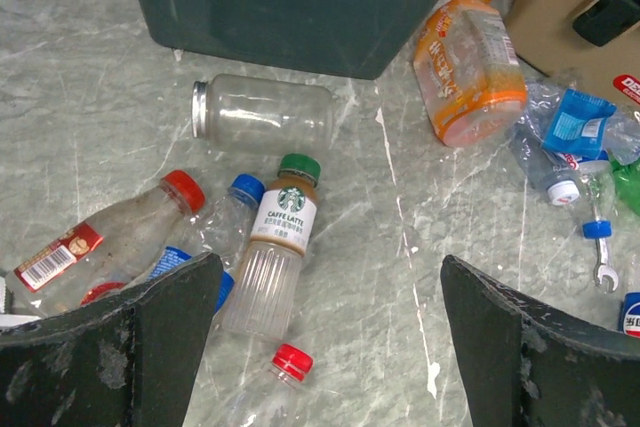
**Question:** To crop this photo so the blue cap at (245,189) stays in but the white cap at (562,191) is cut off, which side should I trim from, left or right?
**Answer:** right

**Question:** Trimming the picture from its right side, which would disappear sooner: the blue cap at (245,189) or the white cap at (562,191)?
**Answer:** the white cap

